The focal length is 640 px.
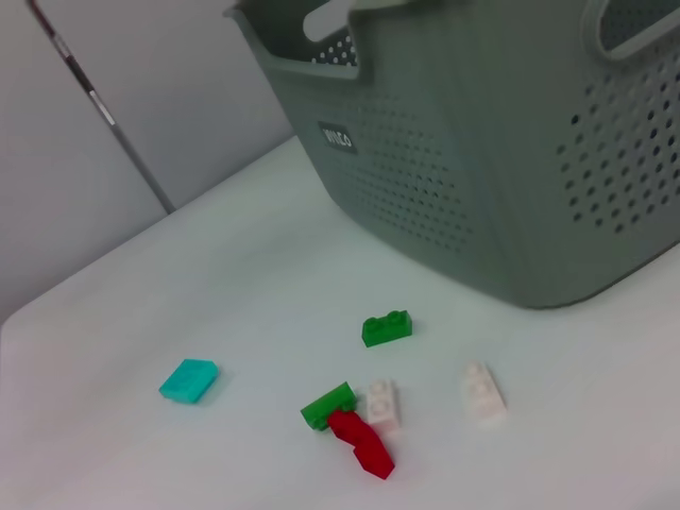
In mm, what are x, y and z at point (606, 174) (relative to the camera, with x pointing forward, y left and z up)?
(328, -131, 42)

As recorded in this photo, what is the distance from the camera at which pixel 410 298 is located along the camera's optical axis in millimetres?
445

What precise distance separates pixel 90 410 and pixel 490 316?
32.2cm

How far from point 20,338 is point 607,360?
60.7cm

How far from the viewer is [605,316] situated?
0.354 m

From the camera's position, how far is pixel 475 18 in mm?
272

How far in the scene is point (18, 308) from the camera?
80.1 centimetres

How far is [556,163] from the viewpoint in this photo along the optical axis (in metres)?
0.315

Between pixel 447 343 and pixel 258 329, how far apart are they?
16.8cm

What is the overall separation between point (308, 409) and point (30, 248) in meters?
0.556

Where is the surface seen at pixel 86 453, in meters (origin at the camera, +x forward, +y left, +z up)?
(0.466, 0.187, -0.140)

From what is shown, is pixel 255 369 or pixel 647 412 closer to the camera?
pixel 647 412

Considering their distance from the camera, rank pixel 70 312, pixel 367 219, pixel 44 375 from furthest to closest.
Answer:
pixel 70 312 → pixel 44 375 → pixel 367 219

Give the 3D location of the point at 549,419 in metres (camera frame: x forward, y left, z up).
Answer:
(0.315, -0.099, -0.079)

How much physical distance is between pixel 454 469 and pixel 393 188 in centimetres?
18.2

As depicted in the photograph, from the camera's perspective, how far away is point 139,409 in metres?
0.481

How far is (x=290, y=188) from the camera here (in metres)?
0.711

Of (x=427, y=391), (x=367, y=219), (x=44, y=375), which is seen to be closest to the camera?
(x=427, y=391)

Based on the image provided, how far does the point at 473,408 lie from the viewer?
0.334m

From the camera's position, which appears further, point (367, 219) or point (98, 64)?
point (98, 64)

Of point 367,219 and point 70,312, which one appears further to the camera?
point 70,312

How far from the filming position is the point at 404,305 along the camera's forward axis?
1.450ft
